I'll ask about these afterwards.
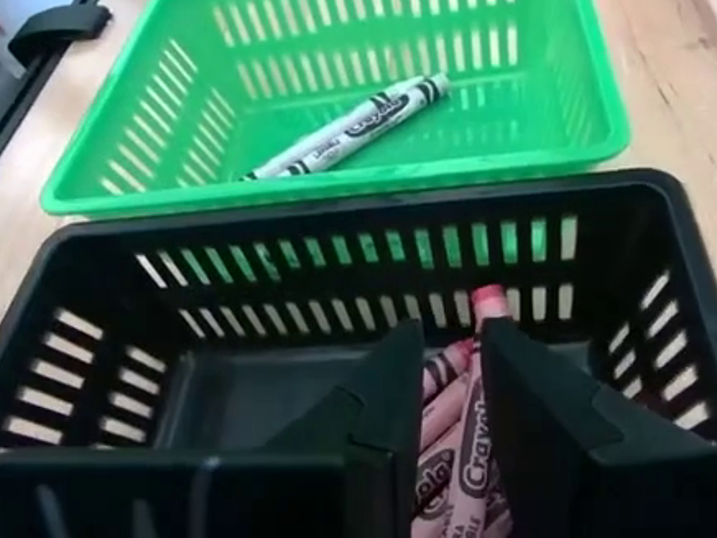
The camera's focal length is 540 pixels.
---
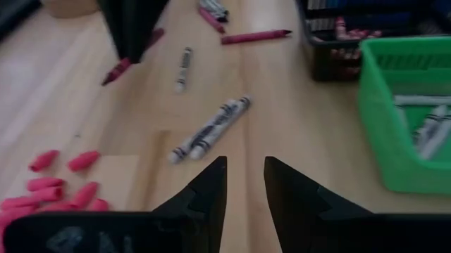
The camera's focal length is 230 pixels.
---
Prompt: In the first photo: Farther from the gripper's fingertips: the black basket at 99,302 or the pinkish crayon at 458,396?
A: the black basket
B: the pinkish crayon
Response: A

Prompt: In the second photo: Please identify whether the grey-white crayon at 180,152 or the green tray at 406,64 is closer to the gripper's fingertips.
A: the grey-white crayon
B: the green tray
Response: A

